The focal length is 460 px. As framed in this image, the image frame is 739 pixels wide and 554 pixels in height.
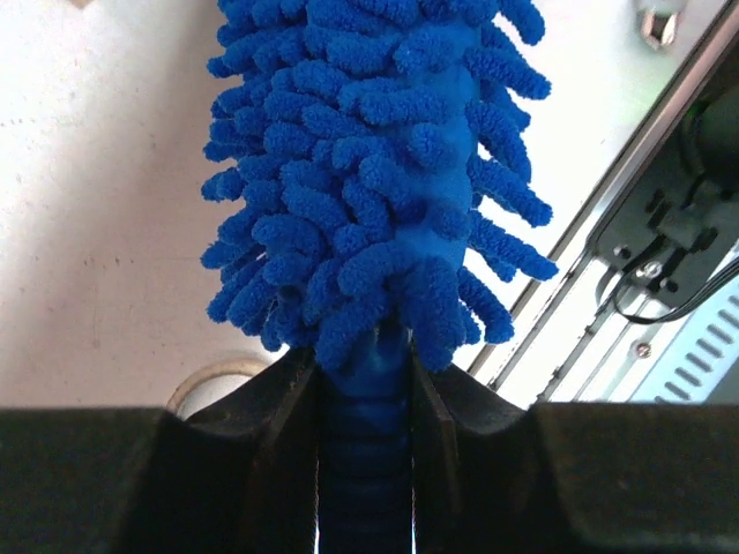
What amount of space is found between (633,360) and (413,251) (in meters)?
0.243

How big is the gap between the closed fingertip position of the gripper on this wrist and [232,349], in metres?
0.163

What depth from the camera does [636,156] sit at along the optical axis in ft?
0.904

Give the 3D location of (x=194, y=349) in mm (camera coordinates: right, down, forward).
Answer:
(-111, 46, 286)

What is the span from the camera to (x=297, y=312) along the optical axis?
0.381ft

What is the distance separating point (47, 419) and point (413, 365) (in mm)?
82

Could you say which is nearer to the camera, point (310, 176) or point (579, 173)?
point (310, 176)

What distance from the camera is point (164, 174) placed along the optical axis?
0.918ft

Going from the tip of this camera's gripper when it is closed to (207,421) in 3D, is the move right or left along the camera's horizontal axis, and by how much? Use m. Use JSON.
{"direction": "left", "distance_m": 0.024}

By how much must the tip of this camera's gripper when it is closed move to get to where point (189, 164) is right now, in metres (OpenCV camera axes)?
(-0.109, -0.087, 0.130)

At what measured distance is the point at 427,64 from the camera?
103 millimetres

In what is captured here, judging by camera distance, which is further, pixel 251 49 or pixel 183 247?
pixel 183 247

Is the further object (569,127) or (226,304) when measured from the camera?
(569,127)

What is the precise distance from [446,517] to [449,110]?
0.275ft

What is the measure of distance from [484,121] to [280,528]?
0.097 metres

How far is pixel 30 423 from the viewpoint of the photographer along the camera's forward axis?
0.033 m

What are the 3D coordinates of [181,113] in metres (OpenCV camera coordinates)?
(-0.116, -0.100, 0.277)

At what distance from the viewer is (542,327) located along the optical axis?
0.283 metres

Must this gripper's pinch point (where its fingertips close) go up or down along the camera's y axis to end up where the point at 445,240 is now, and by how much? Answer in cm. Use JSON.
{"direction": "up", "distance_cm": 2.6}

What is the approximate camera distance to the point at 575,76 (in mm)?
273

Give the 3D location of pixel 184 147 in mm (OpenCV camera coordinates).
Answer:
(-115, -80, 279)

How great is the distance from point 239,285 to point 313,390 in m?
0.038

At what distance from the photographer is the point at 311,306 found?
0.355ft

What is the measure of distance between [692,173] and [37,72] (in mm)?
401

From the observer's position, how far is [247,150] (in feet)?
0.398
